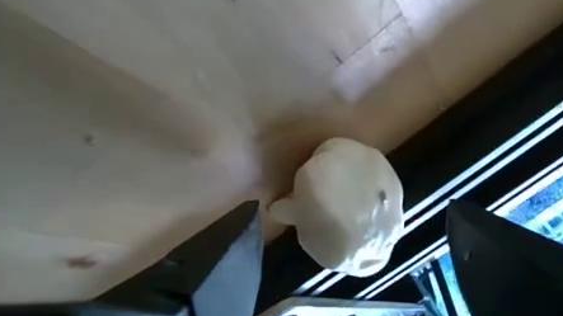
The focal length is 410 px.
**dist the surface at x=126, y=243 to the surface at x=542, y=173?
1: 15.3cm 2: 56.6cm 3: 109.0cm 4: 29.4cm**
1: 15.3cm

**Has the surface at x=225, y=264 got more than 6cm of space between it and the camera?
1: Yes 2: No**
1: Yes

**For the log: distance between the surface at x=202, y=98 and the surface at x=225, y=264?
1: 6.1cm 2: 1.9cm 3: 10.9cm 4: 3.4cm**
4: 3.4cm

**What's the depth to the surface at x=202, y=98?
1: 5.7cm 2: 3.7cm 3: 8.8cm 4: 13.6cm**
3: 8.8cm

**Could you estimate how far the surface at x=498, y=231 is from the camera?
1: 16.8cm 2: 8.1cm**
2: 8.1cm

**How much is the distance from the surface at x=252, y=133 to the surface at x=469, y=69?
1: 3.5cm 2: 6.8cm 3: 0.9cm 4: 1.8cm**
2: 6.8cm

**How much distance separates the camera from the surface at x=126, y=243?
1: 6.6cm 2: 11.7cm**
2: 11.7cm

**Please tell me the depth of the surface at x=469, y=69 as seen from the camera.
1: 25.2cm 2: 11.8cm 3: 17.3cm**
2: 11.8cm

